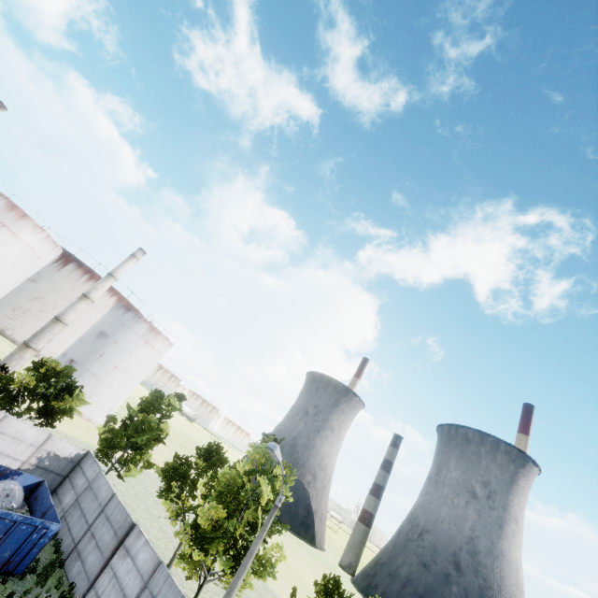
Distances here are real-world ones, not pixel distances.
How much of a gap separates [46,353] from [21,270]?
41314 millimetres

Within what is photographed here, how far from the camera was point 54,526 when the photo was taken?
1430cm

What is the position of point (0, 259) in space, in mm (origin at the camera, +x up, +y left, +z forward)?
(5063, 38065, 38125)

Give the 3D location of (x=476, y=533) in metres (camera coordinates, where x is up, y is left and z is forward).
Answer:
(-50.50, -38.05, 64.25)

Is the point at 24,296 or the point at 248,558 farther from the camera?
the point at 24,296

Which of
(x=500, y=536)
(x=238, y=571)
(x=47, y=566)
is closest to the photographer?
(x=238, y=571)

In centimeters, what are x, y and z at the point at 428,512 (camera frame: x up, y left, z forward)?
(-5065, -3070, 7094)

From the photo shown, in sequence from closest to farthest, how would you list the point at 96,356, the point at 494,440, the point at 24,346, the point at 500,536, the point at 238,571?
the point at 238,571
the point at 24,346
the point at 96,356
the point at 500,536
the point at 494,440

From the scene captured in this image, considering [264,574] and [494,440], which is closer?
[264,574]

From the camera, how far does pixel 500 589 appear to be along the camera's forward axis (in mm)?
58500

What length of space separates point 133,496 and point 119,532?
62.9ft

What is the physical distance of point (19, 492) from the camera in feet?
51.0

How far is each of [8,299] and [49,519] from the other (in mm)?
77387

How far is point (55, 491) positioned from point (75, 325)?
68008 mm

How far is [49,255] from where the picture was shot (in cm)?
4384

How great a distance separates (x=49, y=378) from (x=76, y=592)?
13235mm

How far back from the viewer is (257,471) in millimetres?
16266

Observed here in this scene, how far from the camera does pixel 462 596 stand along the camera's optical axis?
56.9 meters

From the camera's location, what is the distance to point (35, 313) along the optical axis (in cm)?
7031

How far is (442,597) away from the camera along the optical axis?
5709 cm

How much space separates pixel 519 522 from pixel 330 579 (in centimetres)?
8196

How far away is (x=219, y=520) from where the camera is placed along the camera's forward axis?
15.2 metres

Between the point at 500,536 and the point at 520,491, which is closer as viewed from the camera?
the point at 500,536
